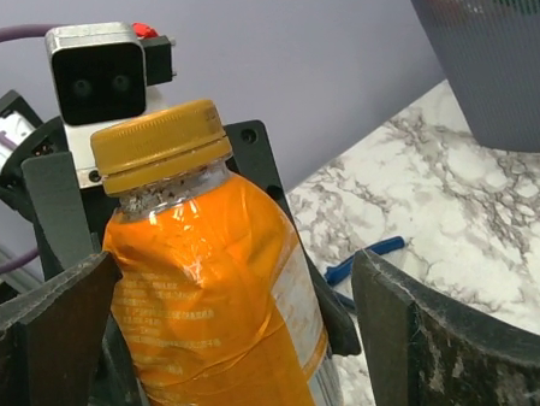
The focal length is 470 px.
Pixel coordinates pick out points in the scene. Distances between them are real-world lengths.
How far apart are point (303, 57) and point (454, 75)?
257 mm

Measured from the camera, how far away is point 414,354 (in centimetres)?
9.3

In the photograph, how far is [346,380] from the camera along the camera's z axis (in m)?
0.52

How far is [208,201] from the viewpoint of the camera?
0.13m

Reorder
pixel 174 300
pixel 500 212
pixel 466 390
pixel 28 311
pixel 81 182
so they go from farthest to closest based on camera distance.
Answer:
pixel 500 212 → pixel 81 182 → pixel 174 300 → pixel 28 311 → pixel 466 390

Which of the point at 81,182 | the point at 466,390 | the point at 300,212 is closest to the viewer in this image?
the point at 466,390

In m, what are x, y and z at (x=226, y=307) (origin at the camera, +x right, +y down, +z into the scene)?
(-0.011, 0.026, 0.119)

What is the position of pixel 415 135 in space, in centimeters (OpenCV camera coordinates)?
(22.8, -10.6, 74.9)

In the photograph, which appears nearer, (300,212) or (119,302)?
(119,302)

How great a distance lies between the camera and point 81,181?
205mm

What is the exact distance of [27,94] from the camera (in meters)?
0.65

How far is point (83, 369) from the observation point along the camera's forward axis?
120mm

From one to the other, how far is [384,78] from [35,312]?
0.81 m

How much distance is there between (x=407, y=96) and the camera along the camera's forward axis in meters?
0.86

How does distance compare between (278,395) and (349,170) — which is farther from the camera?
(349,170)

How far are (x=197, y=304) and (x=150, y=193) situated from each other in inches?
1.28

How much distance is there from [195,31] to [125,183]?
624 millimetres

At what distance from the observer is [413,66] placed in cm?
83.8

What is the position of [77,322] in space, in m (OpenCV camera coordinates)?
(-0.049, 0.030, 0.117)

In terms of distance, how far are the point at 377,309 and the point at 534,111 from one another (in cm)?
53.3

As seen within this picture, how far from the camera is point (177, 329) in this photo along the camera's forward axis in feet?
0.40

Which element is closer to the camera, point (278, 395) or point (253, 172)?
point (278, 395)

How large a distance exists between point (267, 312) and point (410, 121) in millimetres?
717
